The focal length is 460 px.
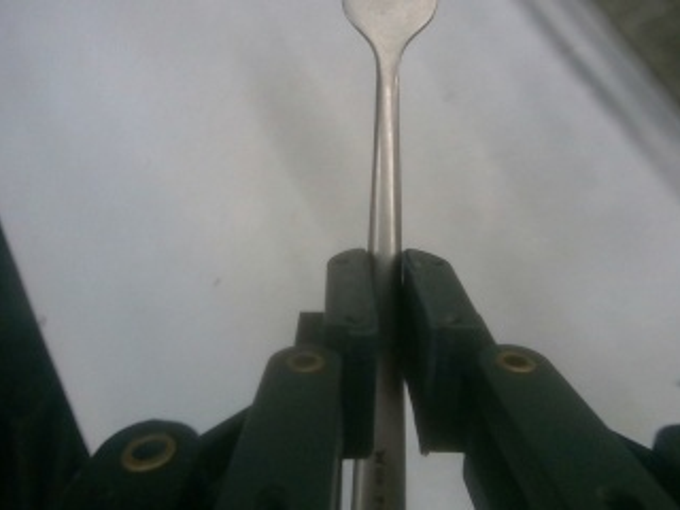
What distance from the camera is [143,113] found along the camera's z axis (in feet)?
0.653

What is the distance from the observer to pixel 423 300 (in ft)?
0.260

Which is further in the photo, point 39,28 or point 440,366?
point 39,28

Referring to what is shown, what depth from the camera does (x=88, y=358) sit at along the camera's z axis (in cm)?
17.5

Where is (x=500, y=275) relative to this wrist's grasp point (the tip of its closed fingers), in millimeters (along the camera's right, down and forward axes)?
(51, 1, 61)

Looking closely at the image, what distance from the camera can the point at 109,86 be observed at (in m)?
0.203

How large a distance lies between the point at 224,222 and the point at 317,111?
0.199 feet

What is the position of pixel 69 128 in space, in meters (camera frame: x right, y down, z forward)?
(-0.117, -0.055, 0.200)

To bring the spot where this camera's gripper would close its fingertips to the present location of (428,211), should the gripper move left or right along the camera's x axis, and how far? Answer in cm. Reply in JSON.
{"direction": "right", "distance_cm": 2.5}

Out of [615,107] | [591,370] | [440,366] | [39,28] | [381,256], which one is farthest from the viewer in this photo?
[39,28]

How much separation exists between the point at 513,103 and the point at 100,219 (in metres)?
0.176

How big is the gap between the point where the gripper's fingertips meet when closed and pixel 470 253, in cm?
7.5

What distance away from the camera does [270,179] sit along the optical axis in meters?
0.188

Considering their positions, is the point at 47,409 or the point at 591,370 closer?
the point at 591,370

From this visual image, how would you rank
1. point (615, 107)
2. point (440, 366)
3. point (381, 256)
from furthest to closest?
point (615, 107), point (381, 256), point (440, 366)

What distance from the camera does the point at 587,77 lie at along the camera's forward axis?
19.0 centimetres

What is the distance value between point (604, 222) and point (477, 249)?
50mm

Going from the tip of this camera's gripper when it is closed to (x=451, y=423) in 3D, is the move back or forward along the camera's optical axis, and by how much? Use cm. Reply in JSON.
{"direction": "back", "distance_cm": 4.0}

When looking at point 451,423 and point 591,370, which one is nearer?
point 451,423

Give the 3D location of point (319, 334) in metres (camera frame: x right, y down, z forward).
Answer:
(-0.003, 0.013, 0.077)

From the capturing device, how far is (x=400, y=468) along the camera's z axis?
85 mm

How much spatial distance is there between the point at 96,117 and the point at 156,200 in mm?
49

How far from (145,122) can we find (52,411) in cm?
14.0

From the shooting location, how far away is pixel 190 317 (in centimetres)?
17.7

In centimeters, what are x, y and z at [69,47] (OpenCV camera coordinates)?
(-12.3, -9.4, 20.9)

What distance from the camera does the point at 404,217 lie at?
0.593ft

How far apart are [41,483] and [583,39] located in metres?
0.305
